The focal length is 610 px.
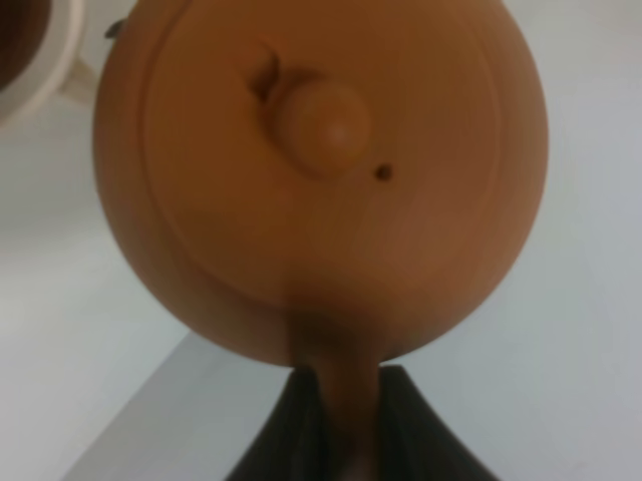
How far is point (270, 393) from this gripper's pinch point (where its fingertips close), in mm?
303

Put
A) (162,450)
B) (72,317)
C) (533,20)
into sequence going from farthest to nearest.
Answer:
(162,450) → (533,20) → (72,317)

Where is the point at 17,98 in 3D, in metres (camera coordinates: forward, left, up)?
(0.125, 0.062, 0.029)

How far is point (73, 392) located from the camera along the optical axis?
34.3 cm

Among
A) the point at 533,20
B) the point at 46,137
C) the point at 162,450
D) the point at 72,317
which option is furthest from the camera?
the point at 162,450

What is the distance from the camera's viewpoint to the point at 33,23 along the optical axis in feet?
0.414

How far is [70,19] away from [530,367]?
358 mm

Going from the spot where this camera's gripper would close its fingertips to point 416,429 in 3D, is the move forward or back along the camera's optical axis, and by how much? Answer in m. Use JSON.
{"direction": "back", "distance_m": 0.029}

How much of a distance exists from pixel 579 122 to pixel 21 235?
30.8 cm

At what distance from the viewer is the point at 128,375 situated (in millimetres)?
385

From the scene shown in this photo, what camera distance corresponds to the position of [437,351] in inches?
15.97

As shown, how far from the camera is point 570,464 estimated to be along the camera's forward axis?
0.407 meters

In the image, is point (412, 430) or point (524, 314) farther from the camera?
point (524, 314)

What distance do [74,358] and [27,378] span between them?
2.6 cm

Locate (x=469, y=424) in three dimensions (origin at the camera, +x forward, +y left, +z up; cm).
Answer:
(40.9, -9.7, -12.2)

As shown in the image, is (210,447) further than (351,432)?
Yes

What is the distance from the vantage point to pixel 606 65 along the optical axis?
0.361 m

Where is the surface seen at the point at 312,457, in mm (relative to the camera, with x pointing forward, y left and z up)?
(92, 2, -32)

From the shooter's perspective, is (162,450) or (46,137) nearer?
(46,137)

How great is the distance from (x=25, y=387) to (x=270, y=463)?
10.18 inches

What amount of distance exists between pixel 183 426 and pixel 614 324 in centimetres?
29.5

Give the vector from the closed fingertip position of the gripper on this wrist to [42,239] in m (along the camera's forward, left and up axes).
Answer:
(0.114, 0.109, 0.031)

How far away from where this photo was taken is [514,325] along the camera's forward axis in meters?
0.399

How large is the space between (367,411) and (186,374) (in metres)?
0.348

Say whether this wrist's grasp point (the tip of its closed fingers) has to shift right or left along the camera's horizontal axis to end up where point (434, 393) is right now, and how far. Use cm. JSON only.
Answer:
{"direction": "right", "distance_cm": 7.2}

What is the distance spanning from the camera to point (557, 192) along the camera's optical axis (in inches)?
14.95

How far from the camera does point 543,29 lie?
36.8 centimetres
